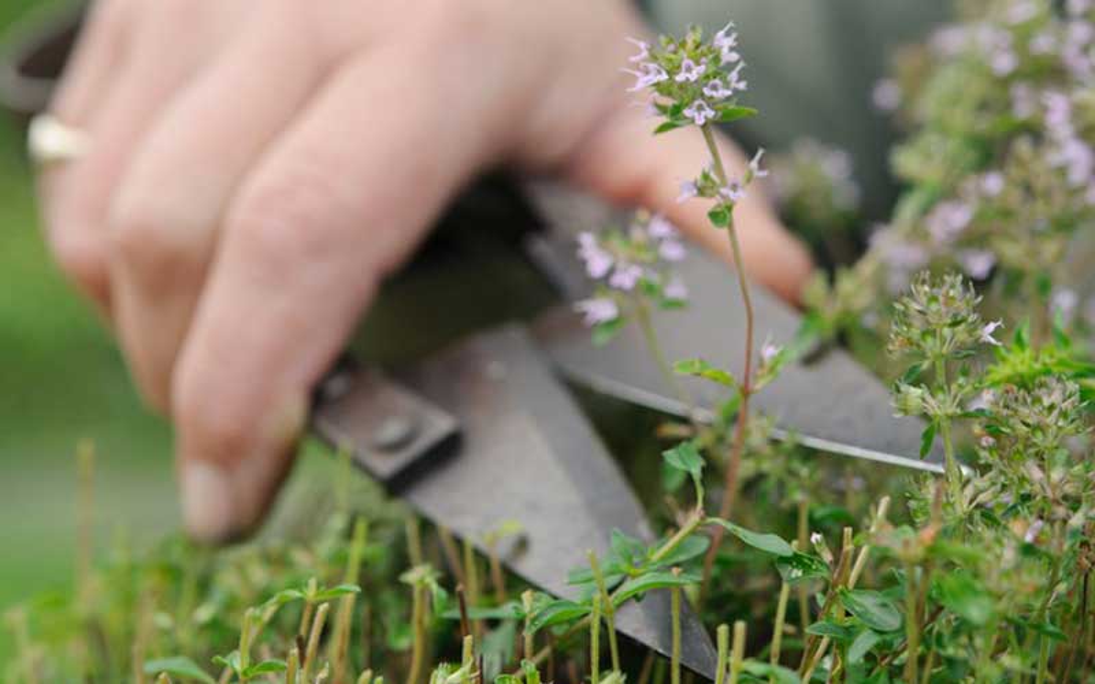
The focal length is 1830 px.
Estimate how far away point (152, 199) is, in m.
0.422
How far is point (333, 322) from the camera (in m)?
0.405
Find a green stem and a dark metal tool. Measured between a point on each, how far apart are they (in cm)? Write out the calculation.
Green stem: at (745, 375), depth ≈ 28.8 cm
Dark metal tool: at (717, 341), depth ≈ 35.2 cm
Gap in the image plane ≈ 0.6 cm
Depth gap = 35.2 - 28.8 = 6.4 cm
Total distance = √(gap in the image plane² + depth gap²) = √(0.6² + 6.4²) = 6.4 cm
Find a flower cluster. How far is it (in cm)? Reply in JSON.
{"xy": [691, 78], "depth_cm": 26.3}
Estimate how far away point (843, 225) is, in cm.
43.4
